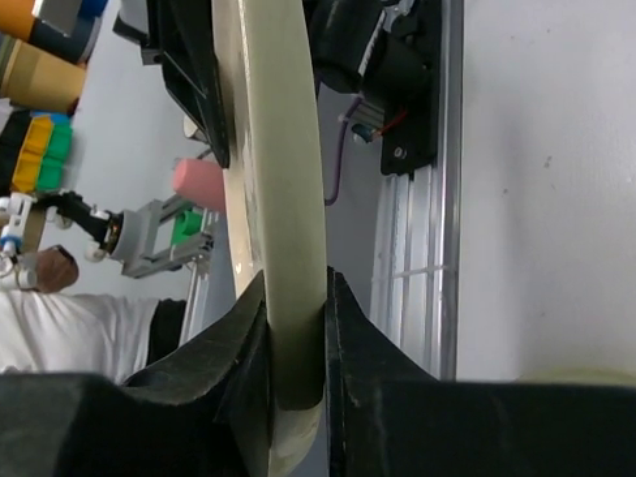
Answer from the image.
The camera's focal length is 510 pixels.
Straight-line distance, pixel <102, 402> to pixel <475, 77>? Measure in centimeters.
48.6 centimeters
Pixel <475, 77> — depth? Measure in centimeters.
46.7 centimeters
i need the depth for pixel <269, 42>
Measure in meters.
0.108 meters
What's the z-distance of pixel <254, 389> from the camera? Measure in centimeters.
9.0 centimeters
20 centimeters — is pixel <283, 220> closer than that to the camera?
Yes
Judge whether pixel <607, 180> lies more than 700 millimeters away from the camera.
No
